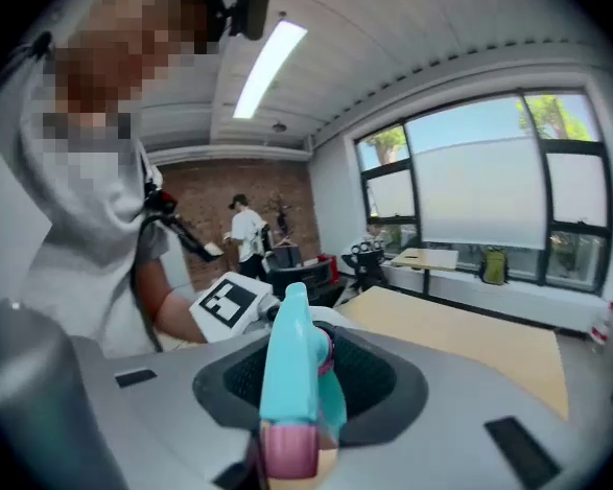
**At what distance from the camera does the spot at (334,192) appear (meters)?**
2.910 meters

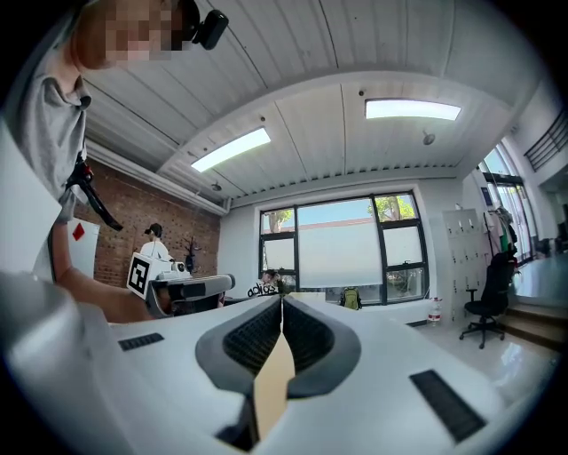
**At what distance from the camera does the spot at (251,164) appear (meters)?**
2.195 meters

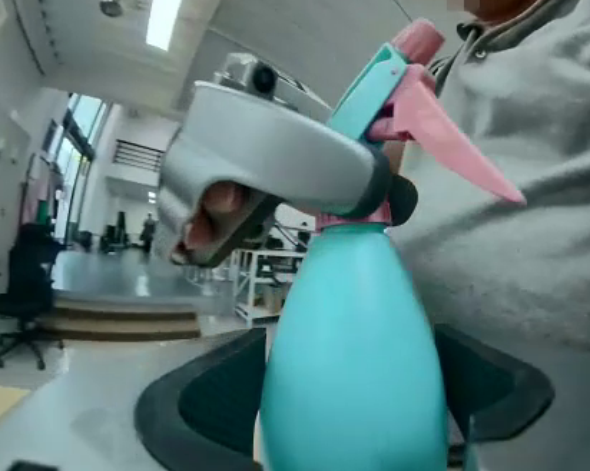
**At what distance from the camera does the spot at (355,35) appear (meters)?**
1.332 meters

